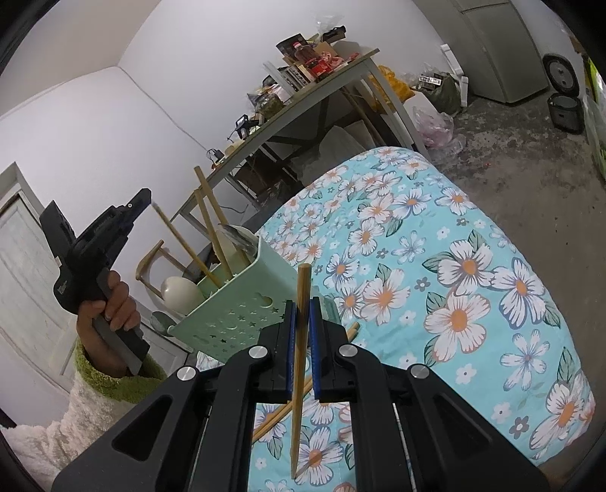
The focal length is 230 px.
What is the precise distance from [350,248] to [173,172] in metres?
2.02

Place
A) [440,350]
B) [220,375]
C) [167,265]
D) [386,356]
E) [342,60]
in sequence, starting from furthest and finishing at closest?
[167,265] → [342,60] → [386,356] → [440,350] → [220,375]

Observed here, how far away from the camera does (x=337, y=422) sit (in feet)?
0.61

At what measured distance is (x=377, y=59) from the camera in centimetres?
135.4

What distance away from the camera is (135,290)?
1208 mm

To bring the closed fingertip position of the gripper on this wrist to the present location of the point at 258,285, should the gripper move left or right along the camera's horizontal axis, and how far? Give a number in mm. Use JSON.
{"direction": "left", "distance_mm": 44}

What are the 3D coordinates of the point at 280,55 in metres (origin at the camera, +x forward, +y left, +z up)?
(1.452, 0.173, 1.642)

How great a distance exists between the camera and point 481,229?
214 millimetres

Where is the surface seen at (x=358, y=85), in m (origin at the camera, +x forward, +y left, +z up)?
(1.426, -0.446, 1.264)

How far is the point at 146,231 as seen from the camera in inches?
56.04

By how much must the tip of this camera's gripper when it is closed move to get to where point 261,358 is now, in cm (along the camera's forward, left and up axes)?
(-5.5, 1.5, -0.1)

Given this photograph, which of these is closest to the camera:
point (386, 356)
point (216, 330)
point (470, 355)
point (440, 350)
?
point (470, 355)

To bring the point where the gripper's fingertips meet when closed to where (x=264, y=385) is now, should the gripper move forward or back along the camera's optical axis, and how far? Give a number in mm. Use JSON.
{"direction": "back", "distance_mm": 63}

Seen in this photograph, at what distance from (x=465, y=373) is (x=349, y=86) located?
1858mm

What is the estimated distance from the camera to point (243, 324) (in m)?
0.26

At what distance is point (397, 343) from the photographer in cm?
20.6

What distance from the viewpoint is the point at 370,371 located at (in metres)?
0.07

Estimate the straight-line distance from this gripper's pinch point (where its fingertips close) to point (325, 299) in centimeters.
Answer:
18.7

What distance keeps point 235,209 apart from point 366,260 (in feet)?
6.53

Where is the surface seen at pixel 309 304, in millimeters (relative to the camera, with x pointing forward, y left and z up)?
(116, -5, -27)

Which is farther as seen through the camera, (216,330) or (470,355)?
(216,330)

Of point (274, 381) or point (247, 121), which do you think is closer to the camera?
point (274, 381)

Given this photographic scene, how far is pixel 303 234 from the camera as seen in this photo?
1.620 ft

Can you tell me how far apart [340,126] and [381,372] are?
155.8cm

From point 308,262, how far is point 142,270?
4.408ft

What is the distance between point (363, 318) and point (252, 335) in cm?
13.8

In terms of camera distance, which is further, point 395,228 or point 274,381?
point 395,228
